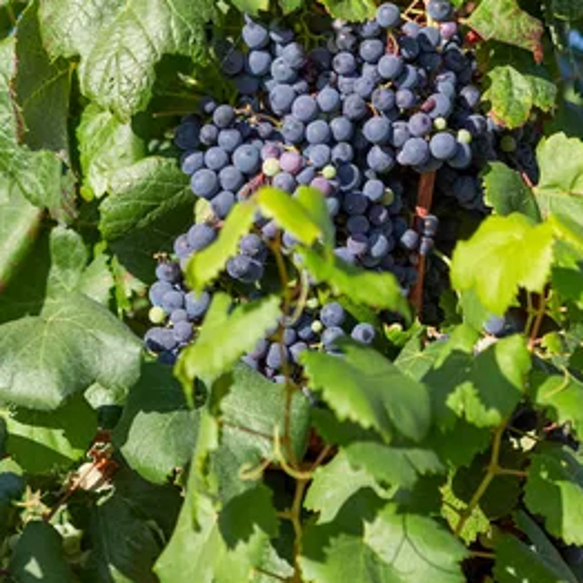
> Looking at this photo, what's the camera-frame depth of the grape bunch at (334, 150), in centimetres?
86.4
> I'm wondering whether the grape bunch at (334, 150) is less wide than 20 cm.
yes
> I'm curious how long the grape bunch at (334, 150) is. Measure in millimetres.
199
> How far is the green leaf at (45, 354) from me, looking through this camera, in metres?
0.857
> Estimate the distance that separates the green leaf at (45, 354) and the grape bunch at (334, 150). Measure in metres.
0.158
